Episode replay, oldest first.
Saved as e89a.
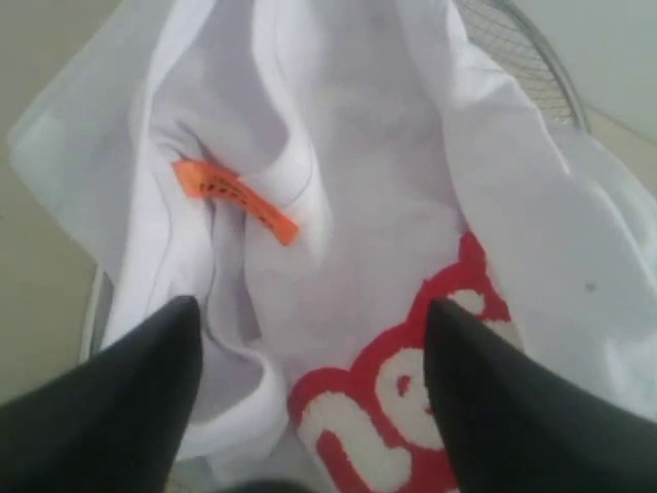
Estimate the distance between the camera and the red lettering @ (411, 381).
About 21.3 centimeters
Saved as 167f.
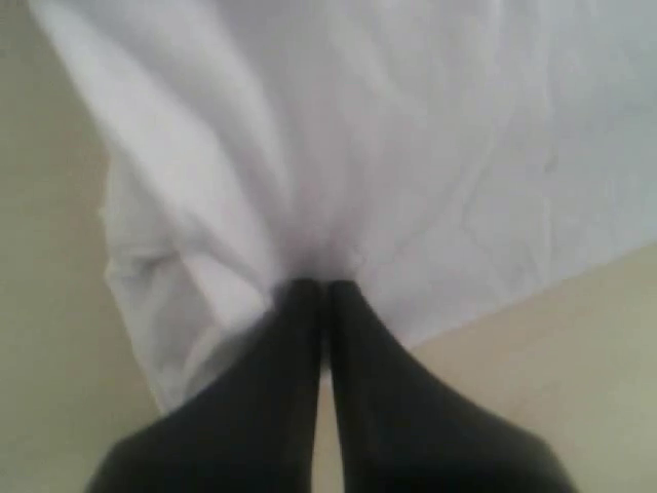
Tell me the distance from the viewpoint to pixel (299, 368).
About 8.6 centimeters
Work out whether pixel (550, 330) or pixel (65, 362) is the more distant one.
Pixel (550, 330)
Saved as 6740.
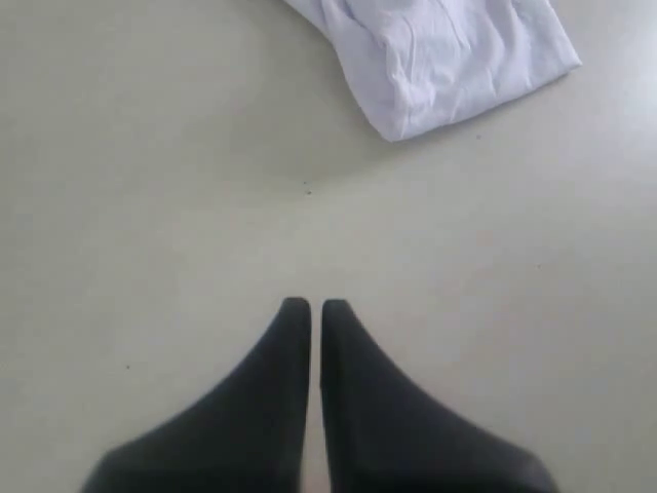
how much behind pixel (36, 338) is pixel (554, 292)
About 6.8 centimeters
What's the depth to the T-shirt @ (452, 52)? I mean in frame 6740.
About 39.8 centimeters
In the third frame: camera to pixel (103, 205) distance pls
About 35.3 centimeters
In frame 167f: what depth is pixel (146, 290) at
About 11.5 centimeters
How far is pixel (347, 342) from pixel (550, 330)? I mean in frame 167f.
About 7.8 centimeters
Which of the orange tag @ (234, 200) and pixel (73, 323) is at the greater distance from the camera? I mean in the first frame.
Pixel (73, 323)
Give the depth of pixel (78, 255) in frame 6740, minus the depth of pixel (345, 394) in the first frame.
12.6 centimeters
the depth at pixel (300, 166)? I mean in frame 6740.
About 38.9 centimeters
